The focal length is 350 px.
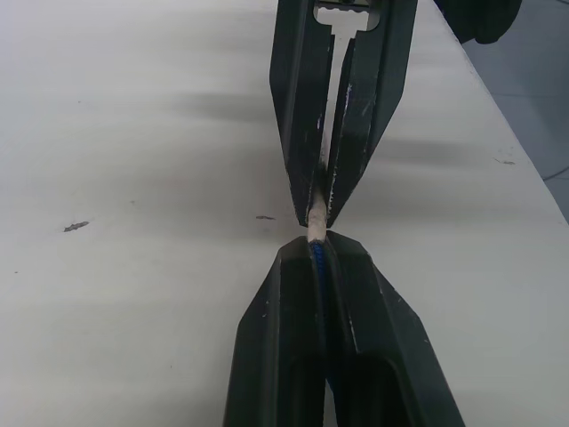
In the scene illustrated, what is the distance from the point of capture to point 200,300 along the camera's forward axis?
10.3 cm

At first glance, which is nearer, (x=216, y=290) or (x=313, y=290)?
(x=313, y=290)

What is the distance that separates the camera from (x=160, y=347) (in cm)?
9.5

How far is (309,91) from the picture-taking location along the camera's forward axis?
92 millimetres

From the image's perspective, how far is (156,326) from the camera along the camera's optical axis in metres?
0.099

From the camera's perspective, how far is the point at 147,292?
10.5 cm

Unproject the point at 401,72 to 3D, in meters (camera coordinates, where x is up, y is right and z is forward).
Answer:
(0.036, 0.030, 0.088)

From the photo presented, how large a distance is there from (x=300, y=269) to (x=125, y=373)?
0.058 metres

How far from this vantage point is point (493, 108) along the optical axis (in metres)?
0.165

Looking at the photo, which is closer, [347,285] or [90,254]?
[347,285]

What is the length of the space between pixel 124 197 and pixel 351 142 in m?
0.085

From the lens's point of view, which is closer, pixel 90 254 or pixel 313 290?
pixel 313 290

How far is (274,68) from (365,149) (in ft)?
0.115

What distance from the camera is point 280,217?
0.380 ft

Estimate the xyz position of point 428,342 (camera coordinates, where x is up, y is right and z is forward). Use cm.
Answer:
(-2.3, 2.6, 6.2)

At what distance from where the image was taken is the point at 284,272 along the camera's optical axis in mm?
71

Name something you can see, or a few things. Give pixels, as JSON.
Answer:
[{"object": "lace", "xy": [315, 233]}]

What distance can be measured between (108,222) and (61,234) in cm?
1.5
